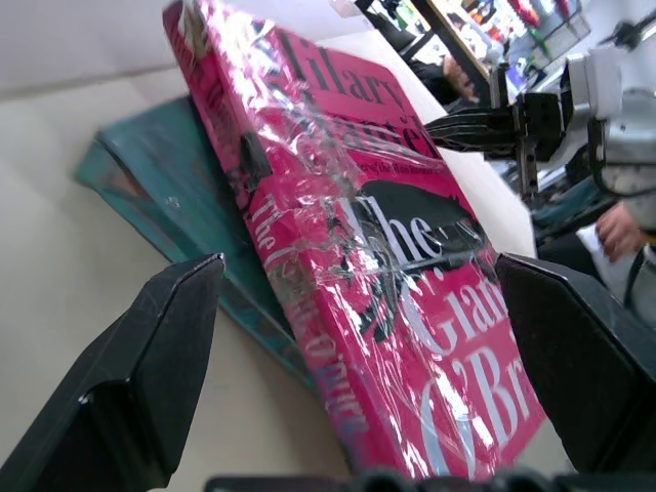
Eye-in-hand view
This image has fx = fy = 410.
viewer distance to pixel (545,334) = 8.2 cm
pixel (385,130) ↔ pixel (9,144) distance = 20.3 cm
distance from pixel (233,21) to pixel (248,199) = 10.0 cm
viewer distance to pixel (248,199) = 17.8 cm
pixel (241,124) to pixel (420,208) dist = 12.2 cm
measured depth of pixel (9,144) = 14.8 cm
